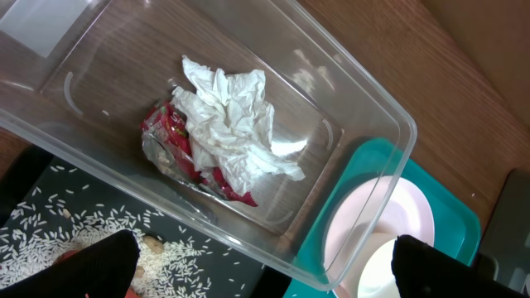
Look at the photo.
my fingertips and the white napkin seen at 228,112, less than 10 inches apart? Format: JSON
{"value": true}
